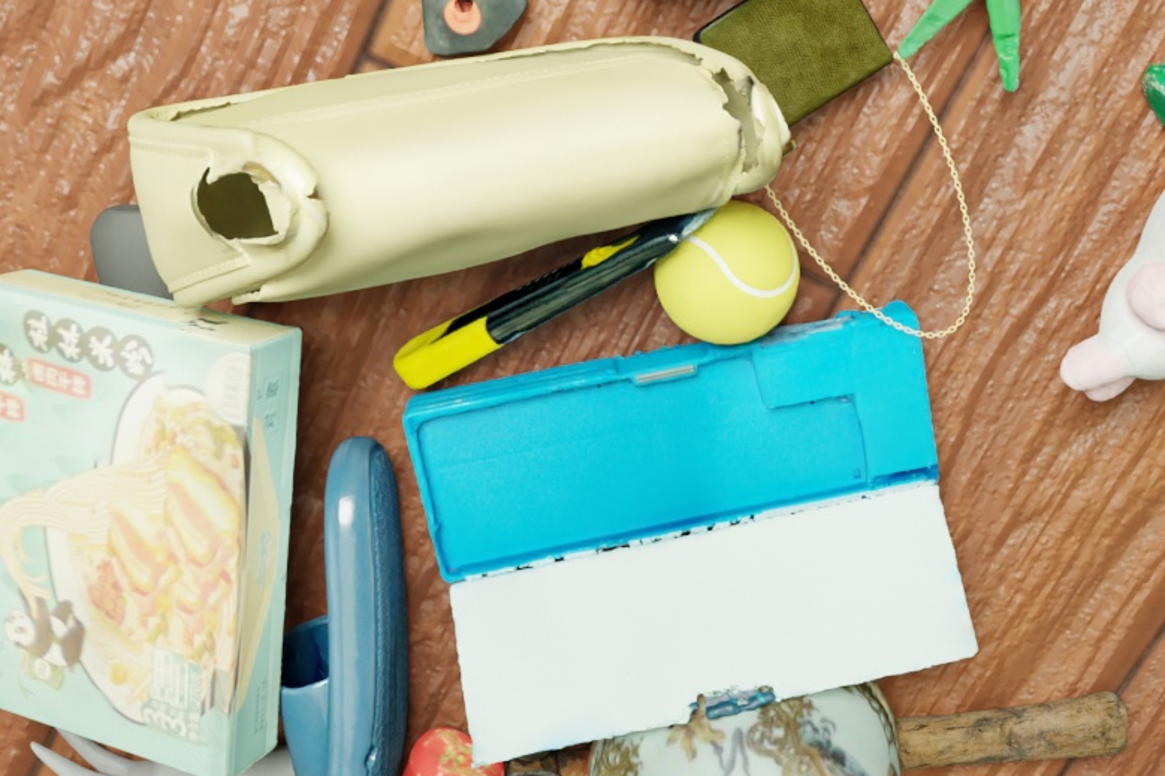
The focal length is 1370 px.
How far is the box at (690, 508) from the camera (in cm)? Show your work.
Endpoints: (441, 576), (936, 475)
True size ≈ 24.1 cm
Apparent size = √((936 − 441)² + (576 − 475)²) = 505 px
Depth = focal length × true size ÷ apparent size = 1370 × 24.1 ÷ 505 = 65.4 cm
